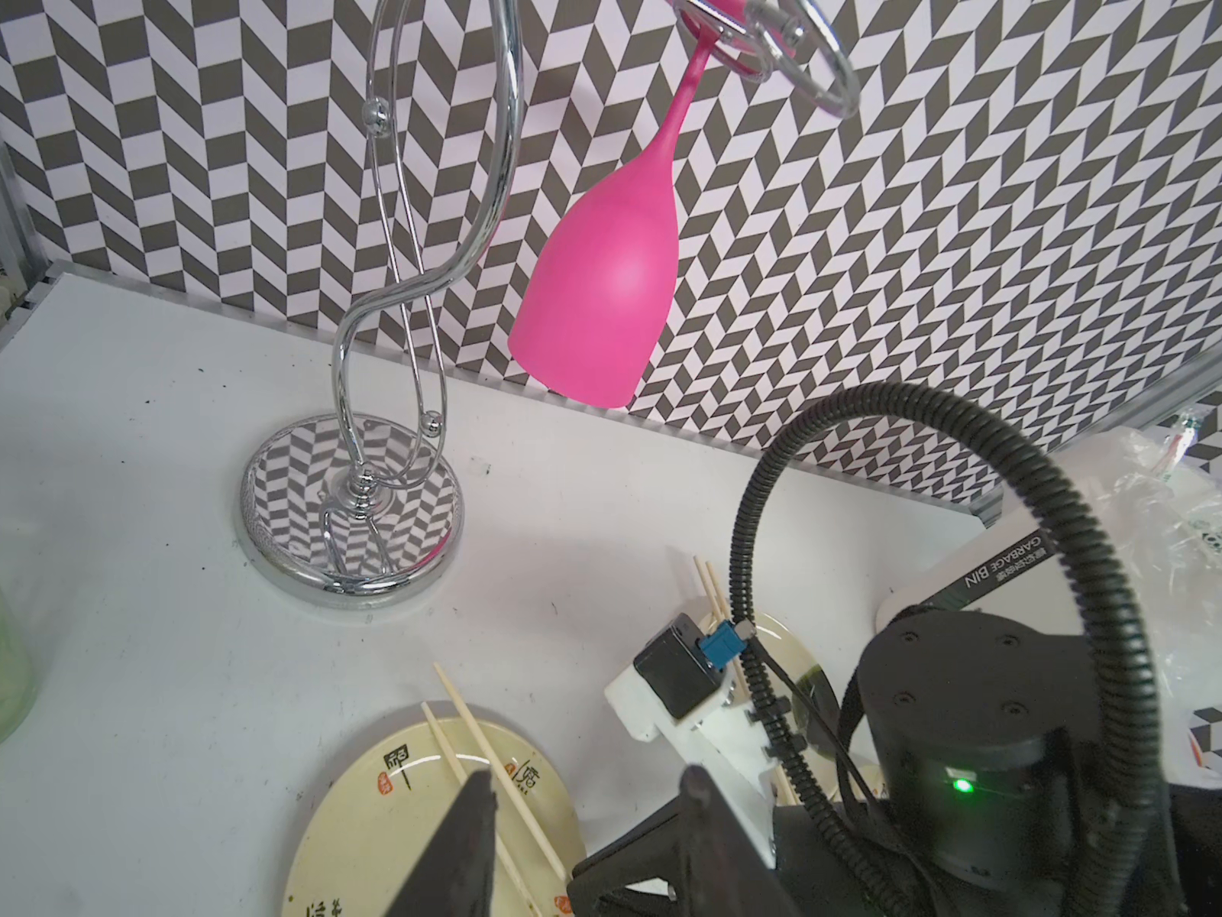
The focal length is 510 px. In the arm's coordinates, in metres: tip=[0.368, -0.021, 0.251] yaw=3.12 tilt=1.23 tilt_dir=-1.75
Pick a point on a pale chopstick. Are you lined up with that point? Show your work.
Pale chopstick: pixel (438, 733)
Where the gripper would land if lowered straight down: (377, 913)
Error right in the picture ≈ 0.015 m
Error up in the picture ≈ 0.078 m
Picture right, in the arm's axes = (cos(yaw), sin(yaw)) = (cos(3.12), sin(3.12)) = (-1.000, 0.022)
Picture up, in the arm's axes = (-sin(yaw), cos(yaw)) = (-0.022, -1.000)
Move = error right × picture right + error up × picture up = 0.015 × (-1.000, 0.022) + 0.078 × (-0.022, -1.000) = (-0.017, -0.078) m
Target = tip + move = (0.368, -0.021) + (-0.017, -0.078) = (0.351, -0.099) m
Length of the move = √((-0.017)² + (-0.078)²) = 0.080 m
Lined up (within 0.02 m)? 0.080 ≥ 0.02, so no
